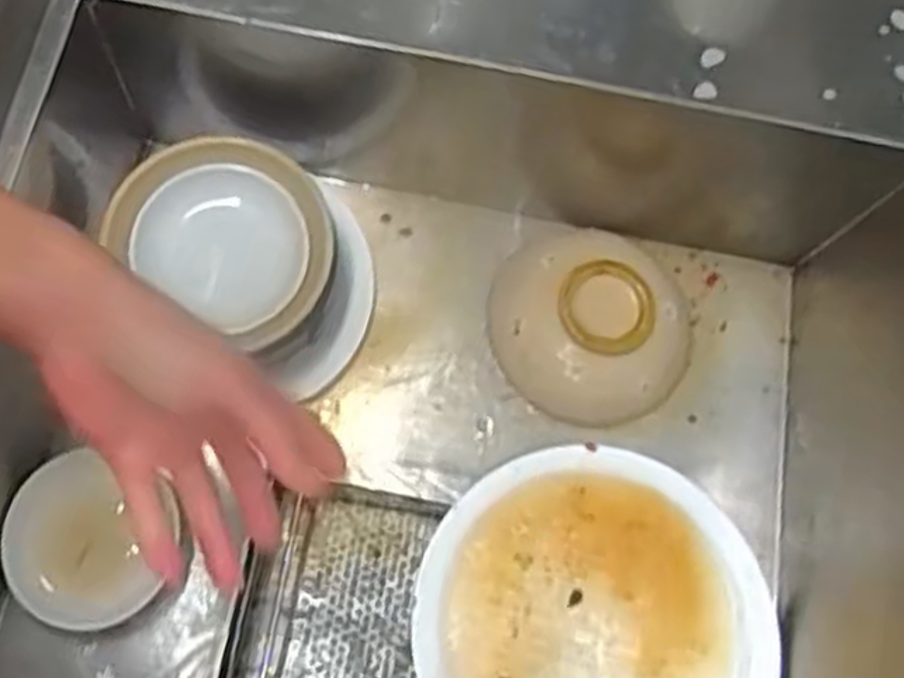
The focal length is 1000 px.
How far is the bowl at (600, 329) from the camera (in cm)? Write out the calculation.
Edges: (487, 328), (690, 328)
True span ≈ 14.3 cm
Span in the image = 690 - 487 = 203 px
Depth = focal length * true span / span in the image = 1000 * 14.3 / 203 = 70.4 cm
